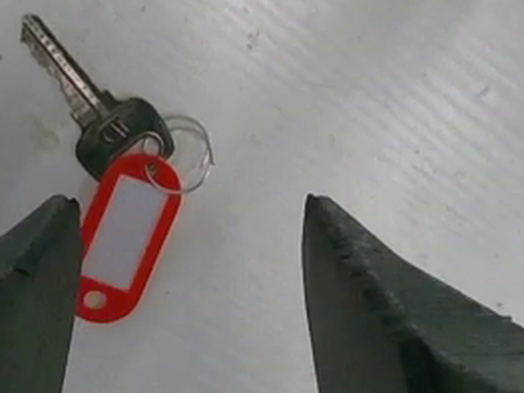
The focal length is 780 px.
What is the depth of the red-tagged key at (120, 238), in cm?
21.3
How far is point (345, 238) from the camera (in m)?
0.12
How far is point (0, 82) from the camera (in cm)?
20.7
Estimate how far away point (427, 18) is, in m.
0.21
